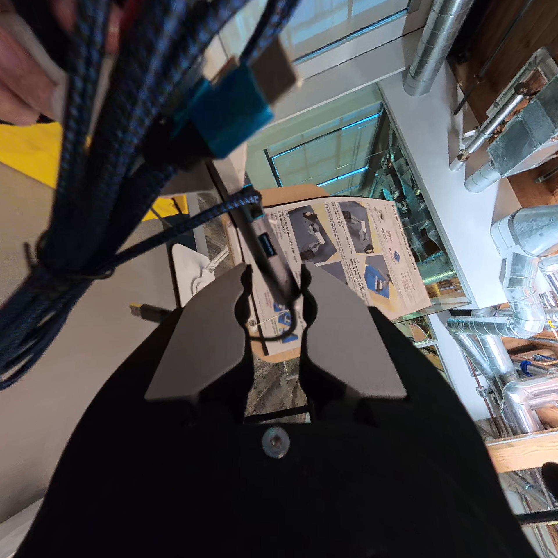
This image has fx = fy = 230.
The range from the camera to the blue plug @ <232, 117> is 2.5 in.
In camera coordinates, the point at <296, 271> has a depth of 18.1 in.
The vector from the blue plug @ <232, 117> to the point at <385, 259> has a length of 20.7 in.
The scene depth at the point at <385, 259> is 20.7 in.
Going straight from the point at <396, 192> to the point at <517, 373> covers 119.1 in.
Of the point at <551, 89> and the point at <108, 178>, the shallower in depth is the point at <108, 178>.
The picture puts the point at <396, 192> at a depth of 158.3 in.
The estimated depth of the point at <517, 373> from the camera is 114.2 in.
